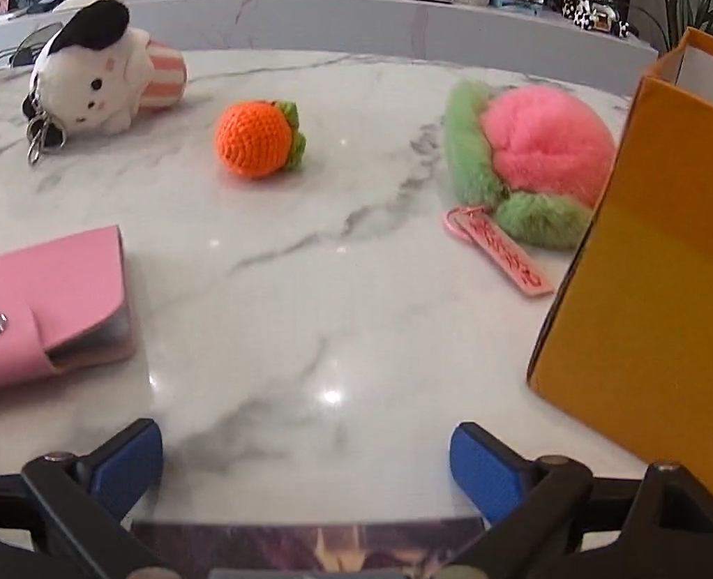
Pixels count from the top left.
[request] For the point at column 598, row 120 and the point at column 619, row 449, which is farther from the camera?
[reply] point at column 598, row 120
[request] What's the distance to the point at column 303, row 325 from the camera position in meters?
[reply] 0.19
[request] Estimate, in the real 3D scene, the distance from the point at column 598, row 120 to the point at column 434, row 446. Give it in meters.
[reply] 0.18
[request] Depth-wise, the point at column 268, row 250 or the point at column 434, row 446: which comes first?
[reply] point at column 434, row 446
